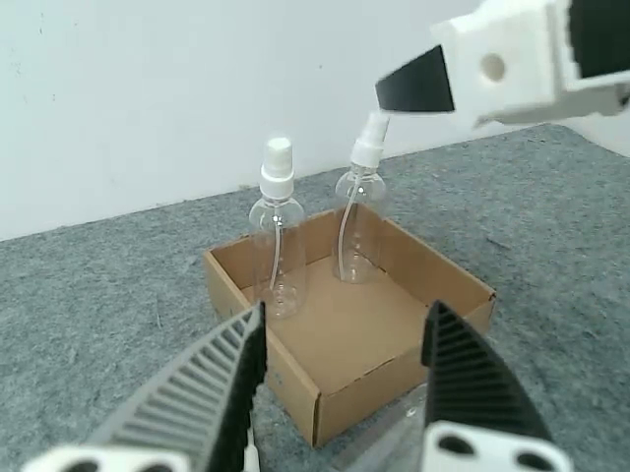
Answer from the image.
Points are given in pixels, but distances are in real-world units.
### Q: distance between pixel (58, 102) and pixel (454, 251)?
38 cm

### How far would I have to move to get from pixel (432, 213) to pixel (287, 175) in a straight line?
25 cm

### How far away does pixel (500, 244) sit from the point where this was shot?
44 cm

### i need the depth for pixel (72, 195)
43 cm

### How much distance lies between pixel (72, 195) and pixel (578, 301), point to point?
46 cm

